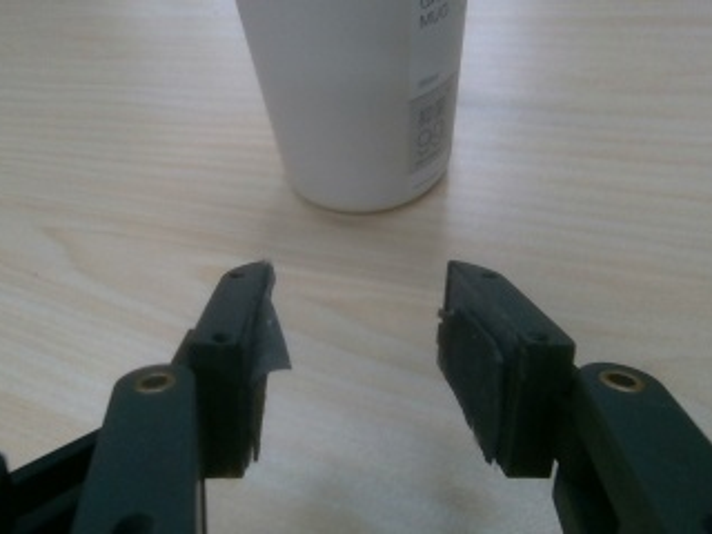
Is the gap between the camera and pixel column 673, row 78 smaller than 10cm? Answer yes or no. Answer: no
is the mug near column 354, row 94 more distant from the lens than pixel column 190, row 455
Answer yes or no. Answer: yes
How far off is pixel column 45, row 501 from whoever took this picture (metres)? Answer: around 0.058m
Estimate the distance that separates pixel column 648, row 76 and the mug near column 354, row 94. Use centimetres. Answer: around 15.6cm
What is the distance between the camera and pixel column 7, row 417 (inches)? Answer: around 6.0in
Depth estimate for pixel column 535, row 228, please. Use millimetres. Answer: around 179mm
